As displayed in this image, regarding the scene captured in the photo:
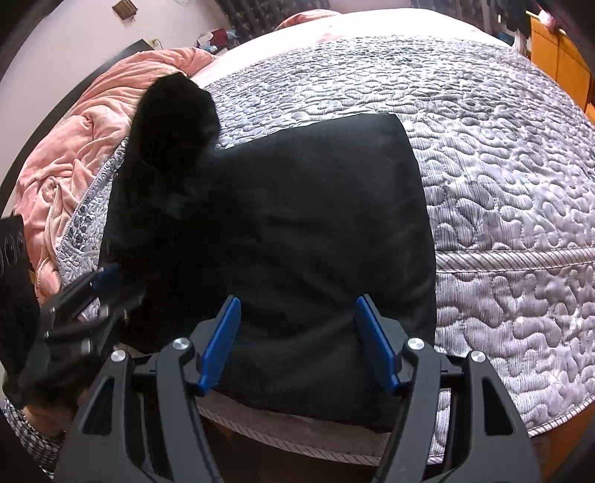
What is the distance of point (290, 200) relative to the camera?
0.151 m

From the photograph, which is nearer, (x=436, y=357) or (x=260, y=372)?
(x=436, y=357)

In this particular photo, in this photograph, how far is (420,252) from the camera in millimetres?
127

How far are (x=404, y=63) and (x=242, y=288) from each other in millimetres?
426

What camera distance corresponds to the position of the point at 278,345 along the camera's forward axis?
5.12 inches

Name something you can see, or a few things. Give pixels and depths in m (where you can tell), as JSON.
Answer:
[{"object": "bed", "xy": [501, 148]}, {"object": "black pants", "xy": [297, 230], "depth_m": 0.147}]

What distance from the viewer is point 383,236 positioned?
13.2 cm

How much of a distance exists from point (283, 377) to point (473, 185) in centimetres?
21.0

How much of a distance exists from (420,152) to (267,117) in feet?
0.731

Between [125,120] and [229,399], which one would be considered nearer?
[229,399]

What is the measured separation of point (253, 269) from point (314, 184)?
0.233 feet

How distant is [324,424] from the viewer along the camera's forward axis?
128 mm

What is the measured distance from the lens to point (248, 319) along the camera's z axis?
0.144 metres

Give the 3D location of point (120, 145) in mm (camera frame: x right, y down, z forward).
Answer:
(-601, -332, 541)

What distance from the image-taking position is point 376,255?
131 mm

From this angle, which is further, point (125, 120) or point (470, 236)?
point (125, 120)

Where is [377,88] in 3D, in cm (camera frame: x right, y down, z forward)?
(11.0, -21.4, 25.0)

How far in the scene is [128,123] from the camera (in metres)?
0.572
